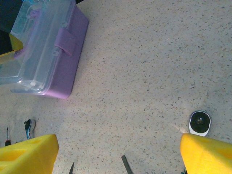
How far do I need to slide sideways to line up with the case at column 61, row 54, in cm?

Probably 13.2 cm to the left.

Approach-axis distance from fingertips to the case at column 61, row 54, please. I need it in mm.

Something like 265 mm.

